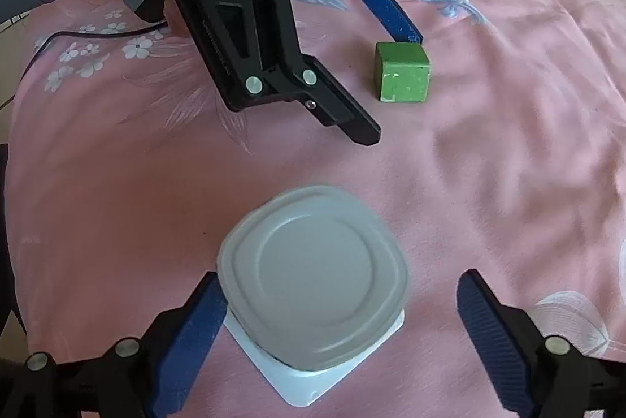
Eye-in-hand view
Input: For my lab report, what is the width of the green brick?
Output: Around 3.3 centimetres, I'd say.
